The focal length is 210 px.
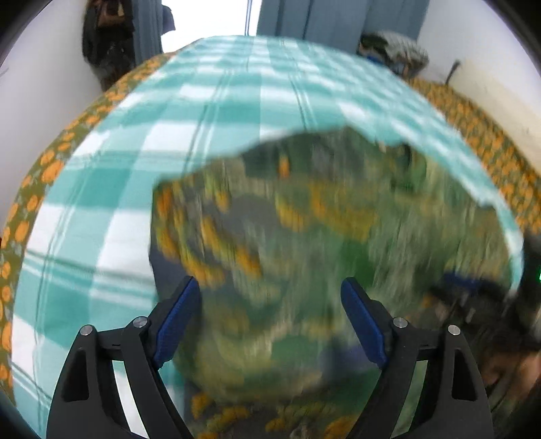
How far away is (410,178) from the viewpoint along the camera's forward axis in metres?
0.265

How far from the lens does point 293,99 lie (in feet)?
1.298

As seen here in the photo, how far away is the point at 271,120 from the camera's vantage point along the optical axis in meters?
0.332

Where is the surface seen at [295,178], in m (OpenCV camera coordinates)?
(0.025, -0.044, 0.205)

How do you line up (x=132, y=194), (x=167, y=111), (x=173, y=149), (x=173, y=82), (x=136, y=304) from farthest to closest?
(x=173, y=82) > (x=167, y=111) > (x=173, y=149) > (x=132, y=194) > (x=136, y=304)

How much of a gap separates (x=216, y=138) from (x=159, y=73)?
17.37 inches

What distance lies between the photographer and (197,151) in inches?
10.45

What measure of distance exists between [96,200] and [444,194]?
51.5 cm

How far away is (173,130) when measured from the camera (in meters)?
0.284

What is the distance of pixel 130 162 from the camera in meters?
0.237

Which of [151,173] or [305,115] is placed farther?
[305,115]

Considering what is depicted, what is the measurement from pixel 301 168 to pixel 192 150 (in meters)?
0.155

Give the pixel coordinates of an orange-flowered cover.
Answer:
[50,165]

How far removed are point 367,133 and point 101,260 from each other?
18.97 inches

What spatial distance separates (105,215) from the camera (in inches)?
7.46

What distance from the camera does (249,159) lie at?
0.216 meters

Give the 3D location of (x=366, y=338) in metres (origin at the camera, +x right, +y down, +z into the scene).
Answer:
(0.043, 0.051, 0.076)

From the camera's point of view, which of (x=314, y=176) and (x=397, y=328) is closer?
(x=397, y=328)
